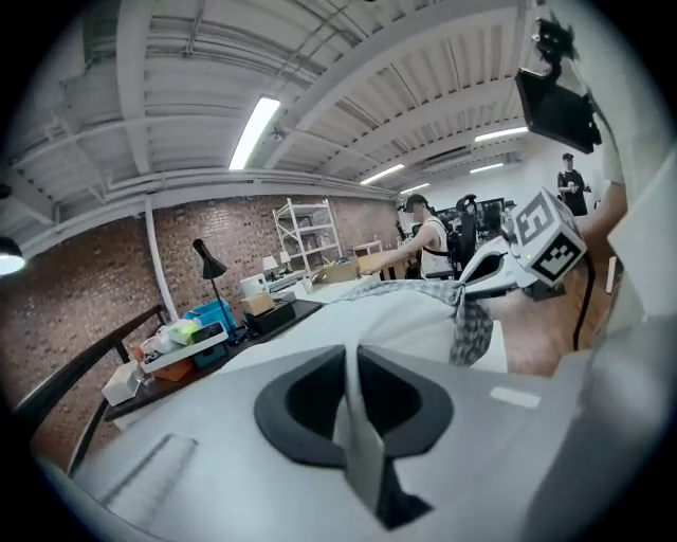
(1) Give a pixel on a cluttered side table, and its distance along the optical axis in meters. If something is missing from the image, reply "skip".
Solution: (202, 340), 0.48 m
(2) Is pixel (277, 294) more than 0.5 m from where the picture was taken? (Y/N)
Solution: Y
(3) What's the length of the vector from pixel (221, 288) to pixel (220, 219)? Answer in meters.
Solution: about 1.16 m
